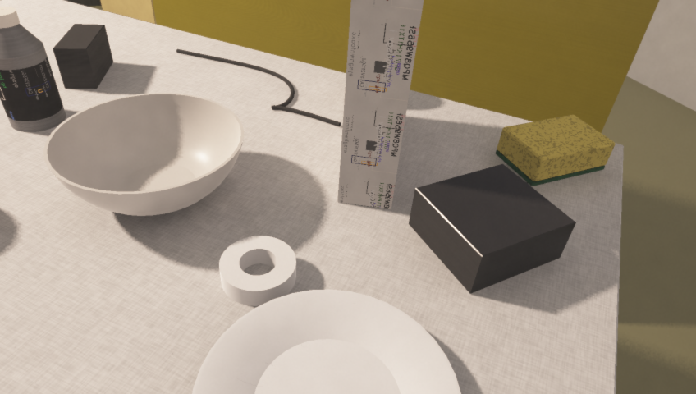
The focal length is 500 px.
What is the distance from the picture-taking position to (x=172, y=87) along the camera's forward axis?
28.05 inches

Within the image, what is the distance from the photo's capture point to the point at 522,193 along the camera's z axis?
489 millimetres

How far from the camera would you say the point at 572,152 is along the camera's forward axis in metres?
0.57

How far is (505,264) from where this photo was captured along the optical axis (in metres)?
0.44

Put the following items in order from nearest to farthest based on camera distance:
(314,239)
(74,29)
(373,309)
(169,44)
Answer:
(373,309), (314,239), (74,29), (169,44)

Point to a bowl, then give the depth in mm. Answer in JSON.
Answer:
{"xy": [145, 152], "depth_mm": 564}

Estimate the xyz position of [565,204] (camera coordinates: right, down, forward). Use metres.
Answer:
(0.242, 0.009, 0.558)

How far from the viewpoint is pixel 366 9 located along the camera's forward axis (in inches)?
16.01

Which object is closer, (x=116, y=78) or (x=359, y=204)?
(x=359, y=204)

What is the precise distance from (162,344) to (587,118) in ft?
2.97

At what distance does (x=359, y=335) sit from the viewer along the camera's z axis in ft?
1.30

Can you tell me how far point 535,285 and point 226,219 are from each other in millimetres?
301

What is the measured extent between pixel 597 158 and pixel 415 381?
0.38m

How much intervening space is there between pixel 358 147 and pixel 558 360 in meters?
0.25

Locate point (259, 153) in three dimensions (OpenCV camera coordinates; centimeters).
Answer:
(-10.5, -5.1, 59.6)

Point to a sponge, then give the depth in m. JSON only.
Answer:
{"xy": [553, 149], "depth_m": 0.573}

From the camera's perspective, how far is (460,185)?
0.49 metres

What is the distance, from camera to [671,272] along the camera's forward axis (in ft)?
5.08

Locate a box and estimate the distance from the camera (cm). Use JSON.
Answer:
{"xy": [84, 56], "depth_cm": 66.4}

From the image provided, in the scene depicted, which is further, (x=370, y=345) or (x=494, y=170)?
(x=494, y=170)
